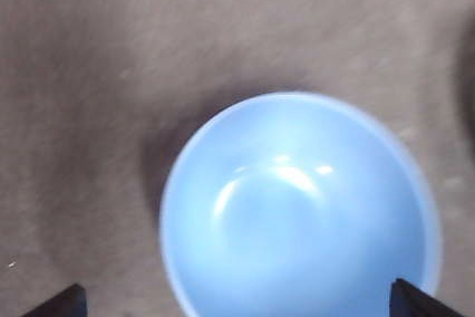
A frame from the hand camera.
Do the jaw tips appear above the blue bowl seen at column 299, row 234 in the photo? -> Nope.
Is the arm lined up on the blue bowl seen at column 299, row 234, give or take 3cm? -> Nope.
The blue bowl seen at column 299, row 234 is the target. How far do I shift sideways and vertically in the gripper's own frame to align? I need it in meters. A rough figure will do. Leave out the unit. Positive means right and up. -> (0.03, -0.06)
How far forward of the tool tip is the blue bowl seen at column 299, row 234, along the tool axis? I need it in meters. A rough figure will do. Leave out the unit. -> 0.15
